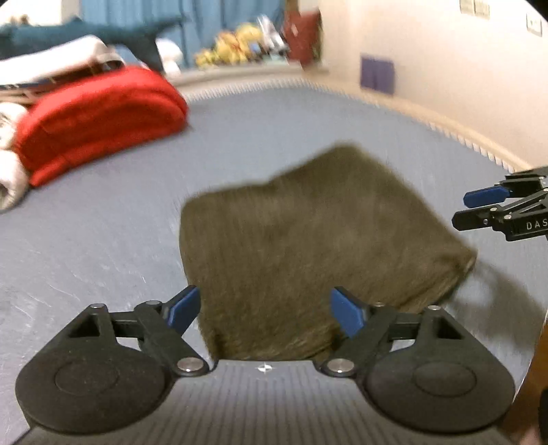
**Question:** depth of the surface at (236, 93)
Tell me briefly.
**Answer:** Somewhere near 1.202 m.

**Question:** Am I right that the surface at (288, 105) is closer to the camera than the surface at (225, 37), or not? True or false?
**Answer:** True

**Question:** Estimate depth: the surface at (161, 344). Tell me briefly.
**Answer:** Estimated at 0.069 m.

**Question:** Depth of the surface at (136, 130) from the viewer? Tell me briefly.
**Answer:** Roughly 0.683 m.

